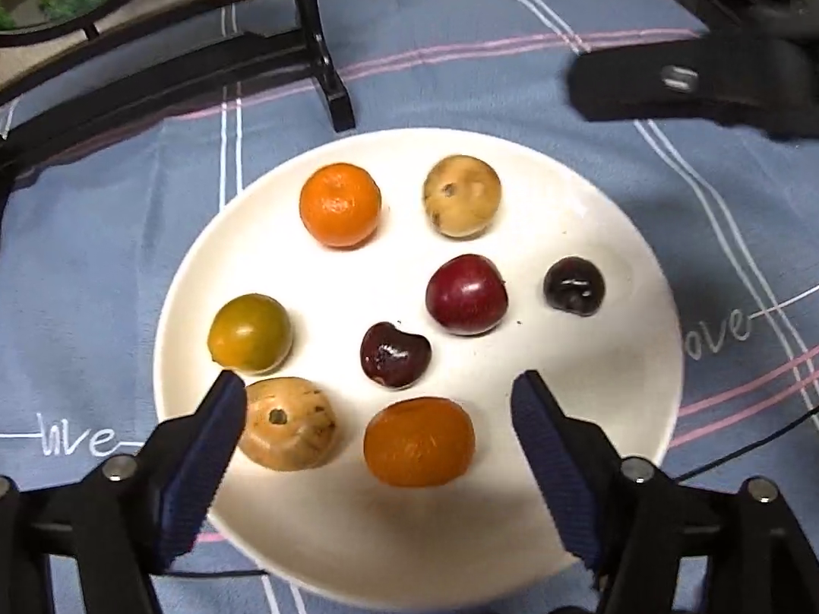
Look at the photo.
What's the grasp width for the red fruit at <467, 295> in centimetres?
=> 3.7 cm
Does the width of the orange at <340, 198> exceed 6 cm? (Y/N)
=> N
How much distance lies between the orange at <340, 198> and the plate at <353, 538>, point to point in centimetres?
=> 16.7 cm
